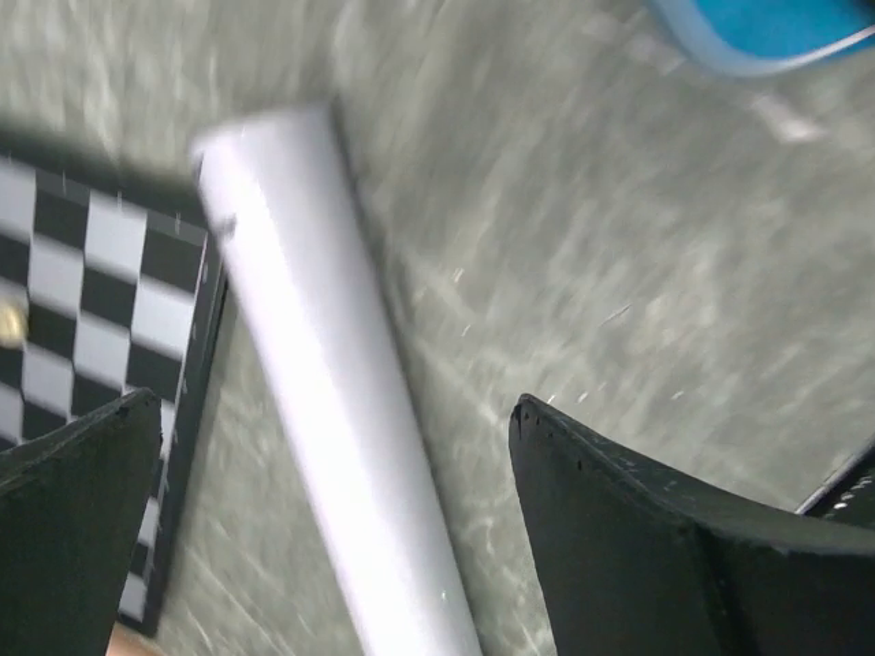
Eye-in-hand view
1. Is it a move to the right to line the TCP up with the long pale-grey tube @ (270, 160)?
No
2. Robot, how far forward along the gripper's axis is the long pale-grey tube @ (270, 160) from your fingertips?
Approximately 12.9 centimeters
